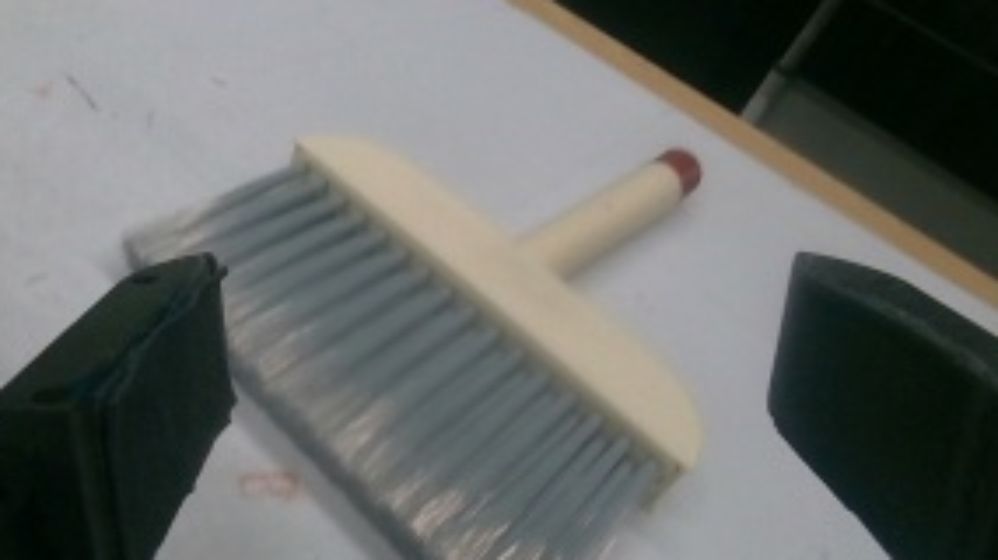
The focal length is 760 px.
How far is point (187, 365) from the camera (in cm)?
8.7
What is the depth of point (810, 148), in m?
1.61
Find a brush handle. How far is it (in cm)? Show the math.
Position in the image: (639, 197)
Edge pixels: (601, 189), (630, 237)
Size in pixels = √((630 − 601)² + (237 − 189)²) = 56 px
Real size ≈ 2.2 cm
Depth = focal length × real size / size in pixels = 760 × 2.2 / 56 = 29.9 cm
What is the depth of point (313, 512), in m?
0.18
